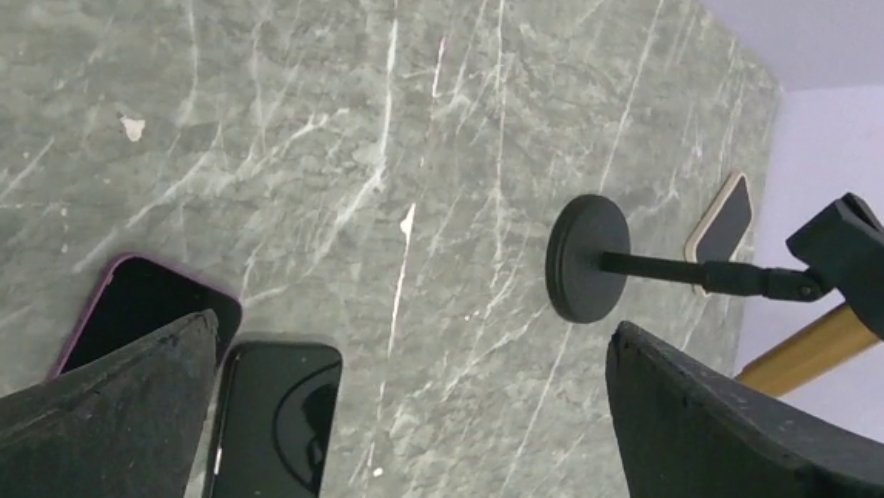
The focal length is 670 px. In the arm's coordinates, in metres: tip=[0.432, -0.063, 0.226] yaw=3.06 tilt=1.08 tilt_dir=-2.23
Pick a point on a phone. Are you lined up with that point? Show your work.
Phone: pixel (277, 393)
Spot straight below the gripper: (91, 268)
Gap right in the image ≈ 0.093 m
Gap up in the image ≈ -0.073 m
Image right, in the arm's axes = (cos(yaw), sin(yaw)) = (cos(3.06), sin(3.06)) = (-0.997, 0.082)
Image up, in the arm's axes = (-sin(yaw), cos(yaw)) = (-0.082, -0.997)
Move = gap right × image right + gap up × image up = 0.093 × (-0.997, 0.082) + (-0.073) × (-0.082, -0.997) = (-0.087, 0.080) m
Goal = tip + move = (0.432, -0.063) + (-0.087, 0.080) = (0.345, 0.017) m
Length of the move = √((-0.087)² + 0.080²) = 0.118 m
Lined up (within 0.02 m)? 0.118 ≥ 0.02, so no
